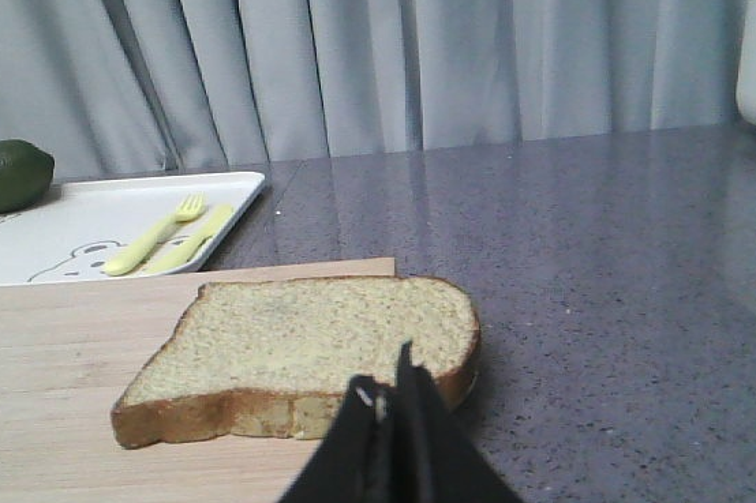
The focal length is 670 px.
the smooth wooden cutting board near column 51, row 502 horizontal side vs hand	left
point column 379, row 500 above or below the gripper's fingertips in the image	below
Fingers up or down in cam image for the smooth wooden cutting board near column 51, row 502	down
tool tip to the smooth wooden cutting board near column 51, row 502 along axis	91 millimetres
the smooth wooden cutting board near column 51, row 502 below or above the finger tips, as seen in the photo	below
